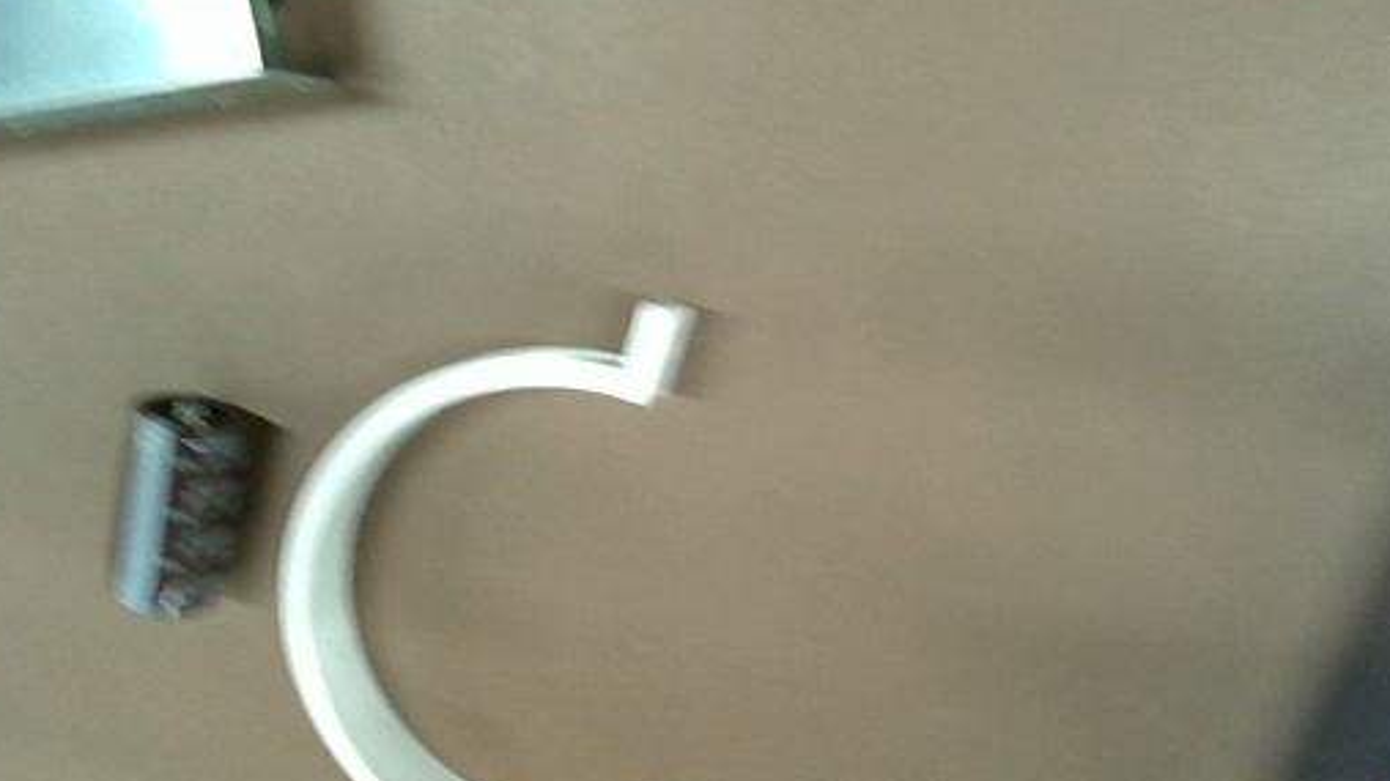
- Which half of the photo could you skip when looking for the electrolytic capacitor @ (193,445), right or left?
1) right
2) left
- 1
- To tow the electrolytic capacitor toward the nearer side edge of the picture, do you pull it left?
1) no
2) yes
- 2
